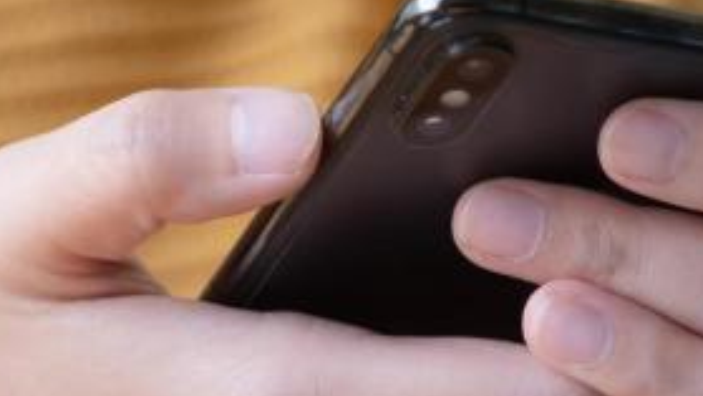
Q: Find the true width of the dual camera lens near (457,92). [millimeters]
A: 10 millimeters
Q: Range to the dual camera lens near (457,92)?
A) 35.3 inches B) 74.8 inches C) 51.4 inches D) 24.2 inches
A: D
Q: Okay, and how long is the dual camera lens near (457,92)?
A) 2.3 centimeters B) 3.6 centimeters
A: A
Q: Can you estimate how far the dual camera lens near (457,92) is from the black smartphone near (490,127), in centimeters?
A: 1.8 centimeters
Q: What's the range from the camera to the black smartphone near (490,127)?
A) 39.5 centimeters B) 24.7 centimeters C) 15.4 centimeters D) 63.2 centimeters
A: D
